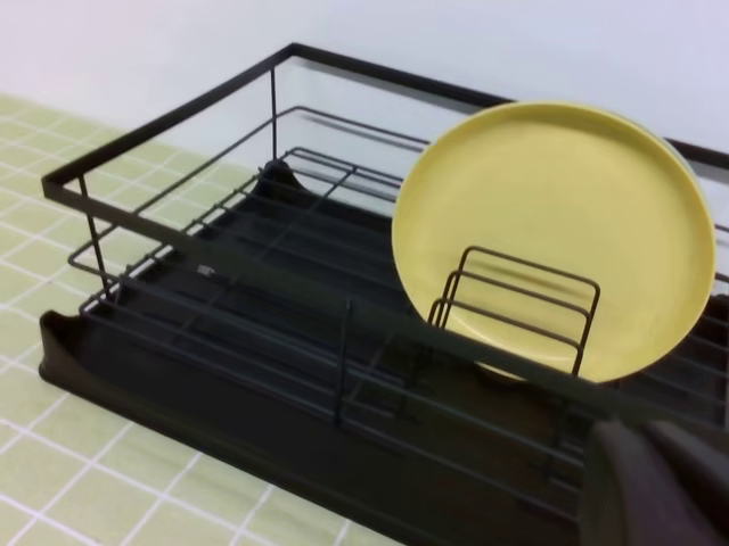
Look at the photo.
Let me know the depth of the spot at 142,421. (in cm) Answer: 41.4
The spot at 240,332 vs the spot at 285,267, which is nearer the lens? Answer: spot at 240,332
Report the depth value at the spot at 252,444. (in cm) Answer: 39.9
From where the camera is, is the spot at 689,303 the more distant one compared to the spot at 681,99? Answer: no
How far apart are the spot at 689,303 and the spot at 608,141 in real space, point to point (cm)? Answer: 10.7
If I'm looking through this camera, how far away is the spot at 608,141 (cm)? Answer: 38.9
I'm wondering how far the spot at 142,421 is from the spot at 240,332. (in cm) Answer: 9.3
